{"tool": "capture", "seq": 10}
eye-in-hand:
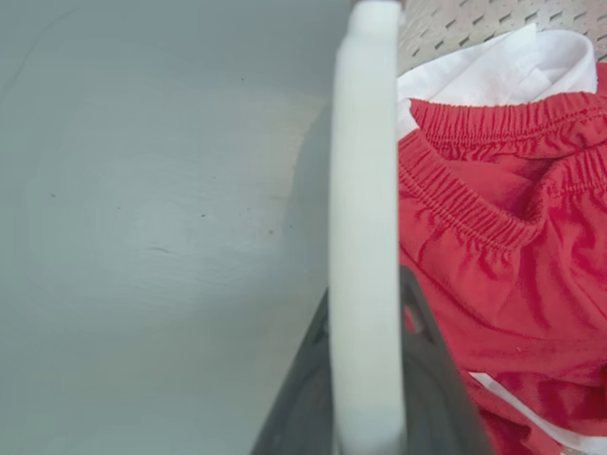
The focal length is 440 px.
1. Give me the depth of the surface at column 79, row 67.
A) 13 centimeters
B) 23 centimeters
B
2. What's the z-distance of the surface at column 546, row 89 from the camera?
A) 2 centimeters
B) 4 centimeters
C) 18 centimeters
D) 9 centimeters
C
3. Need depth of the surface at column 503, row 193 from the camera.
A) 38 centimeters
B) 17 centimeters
B
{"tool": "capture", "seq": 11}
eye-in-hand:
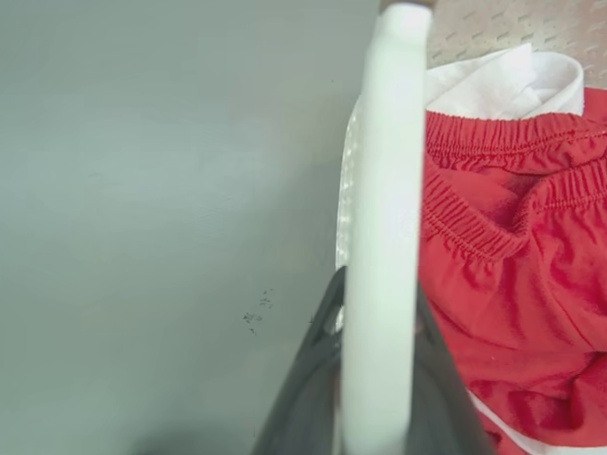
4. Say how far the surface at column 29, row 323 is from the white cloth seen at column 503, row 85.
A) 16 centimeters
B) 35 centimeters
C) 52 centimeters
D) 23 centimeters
B
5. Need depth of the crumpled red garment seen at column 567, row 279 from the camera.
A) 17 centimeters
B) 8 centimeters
A
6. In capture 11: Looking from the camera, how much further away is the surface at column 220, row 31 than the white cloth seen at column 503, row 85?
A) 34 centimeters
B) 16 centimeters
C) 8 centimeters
B
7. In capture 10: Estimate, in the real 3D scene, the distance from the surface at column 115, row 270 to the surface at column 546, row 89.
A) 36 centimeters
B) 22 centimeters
B
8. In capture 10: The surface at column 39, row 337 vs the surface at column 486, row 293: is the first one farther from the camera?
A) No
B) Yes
B
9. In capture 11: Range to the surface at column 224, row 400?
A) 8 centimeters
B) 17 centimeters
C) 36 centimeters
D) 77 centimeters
C
